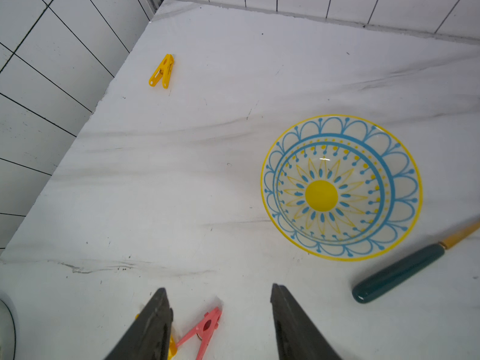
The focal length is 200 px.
[request] Which fits the blank to make this true, closer to or farther from: 'the green-handled gold spoon @ column 373, row 287 is ___ the camera than the yellow clothespin @ column 164, row 69'? Format: JSON
[reply] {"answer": "closer to"}
[request] Would a sideways shift to the camera's right take the gripper away from or toward the green-handled gold spoon @ column 373, row 287? Format: JSON
[reply] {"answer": "toward"}
[request] Reading the picture downward from its upper edge, which comes last, the red clothespin @ column 204, row 328 or the yellow clothespin @ column 164, row 69? Format: JSON
[reply] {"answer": "the red clothespin"}
[request] If someone named the wrong side of the green-handled gold spoon @ column 373, row 287 for the red clothespin @ column 204, row 328 from the camera's view, which side would a correction say: right or left? Format: JSON
[reply] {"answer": "left"}
[request] Under the convention that brightness falls off with distance from the lens in a depth image, which object shows up more brightly, the green-handled gold spoon @ column 373, row 287 or the yellow clothespin @ column 164, row 69? Format: JSON
[reply] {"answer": "the green-handled gold spoon"}
[request] Suppose a toy car drives from the yellow clothespin @ column 164, row 69 straight to the photo's left side. Does it have to cross the middle of the photo? Format: JSON
[reply] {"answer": "no"}
